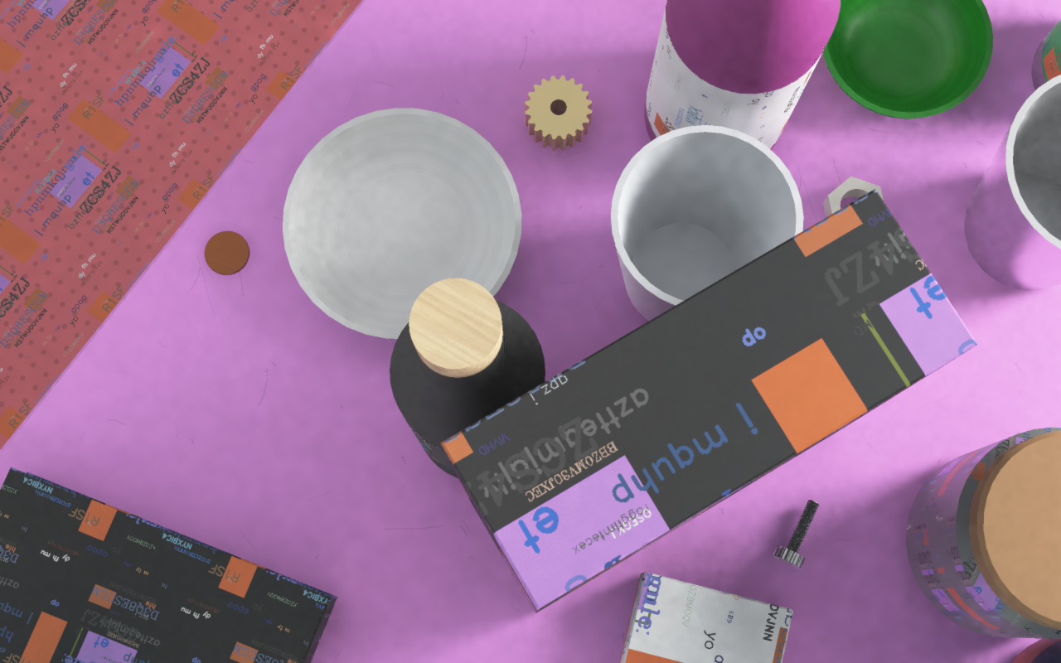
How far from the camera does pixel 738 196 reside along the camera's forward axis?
0.671m

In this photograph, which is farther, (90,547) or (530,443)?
(90,547)

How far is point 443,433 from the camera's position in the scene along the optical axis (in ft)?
1.832

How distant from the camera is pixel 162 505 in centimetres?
70.0

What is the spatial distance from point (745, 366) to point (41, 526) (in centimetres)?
35.8

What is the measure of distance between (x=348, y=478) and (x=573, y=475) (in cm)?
24.8

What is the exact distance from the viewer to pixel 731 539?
697 millimetres

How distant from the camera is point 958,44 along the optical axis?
73.3cm

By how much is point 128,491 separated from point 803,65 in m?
0.365

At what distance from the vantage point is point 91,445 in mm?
706

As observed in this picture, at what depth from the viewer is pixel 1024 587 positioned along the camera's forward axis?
0.586 metres

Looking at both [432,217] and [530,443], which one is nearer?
[530,443]

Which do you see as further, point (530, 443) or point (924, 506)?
point (924, 506)

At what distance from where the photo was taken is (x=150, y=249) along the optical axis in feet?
5.473

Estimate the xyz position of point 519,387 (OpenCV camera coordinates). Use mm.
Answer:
(-4, 21, 550)

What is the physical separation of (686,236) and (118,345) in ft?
0.914

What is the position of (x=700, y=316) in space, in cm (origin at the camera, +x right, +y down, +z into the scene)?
(5.6, -0.5, 48.7)
